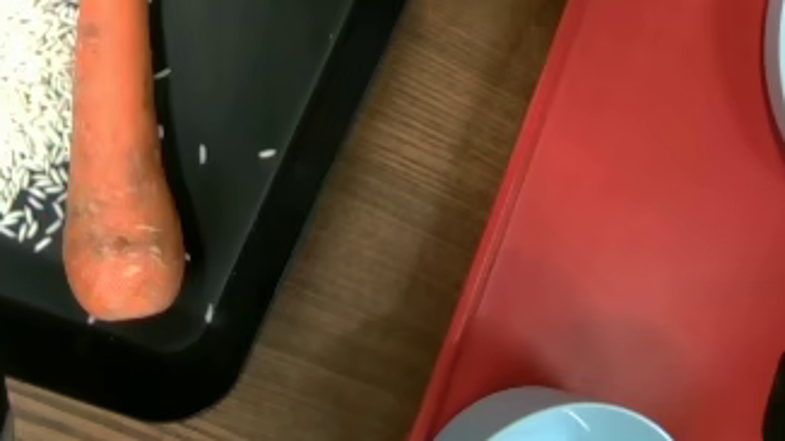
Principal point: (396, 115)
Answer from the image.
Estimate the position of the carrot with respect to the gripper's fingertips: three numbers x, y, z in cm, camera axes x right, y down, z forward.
(-8.5, -0.1, 15.2)
